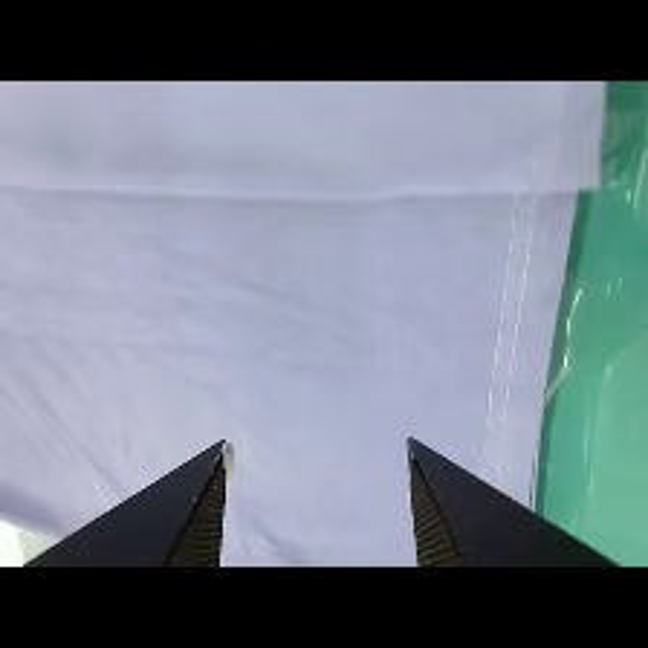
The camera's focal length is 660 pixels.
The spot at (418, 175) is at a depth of 0.281 m.
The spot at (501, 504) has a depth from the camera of 0.128 m.
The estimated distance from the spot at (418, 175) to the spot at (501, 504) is 0.187 m.
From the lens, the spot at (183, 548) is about 0.126 m away.
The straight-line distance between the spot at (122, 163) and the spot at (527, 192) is 0.190 m.
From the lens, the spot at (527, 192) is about 0.268 m away.
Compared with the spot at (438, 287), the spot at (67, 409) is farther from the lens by 0.107 m.
